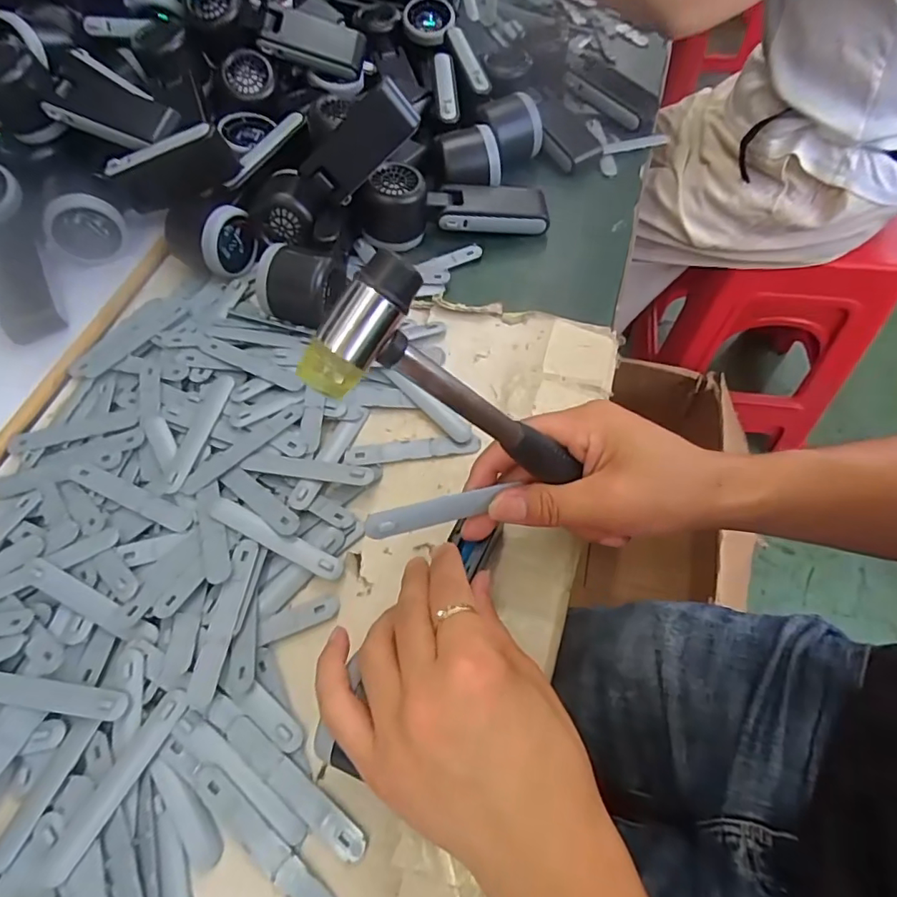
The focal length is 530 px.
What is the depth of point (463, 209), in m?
0.45
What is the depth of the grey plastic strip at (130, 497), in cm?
35.7
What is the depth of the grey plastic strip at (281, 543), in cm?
33.8
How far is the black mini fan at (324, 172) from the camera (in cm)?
43.7
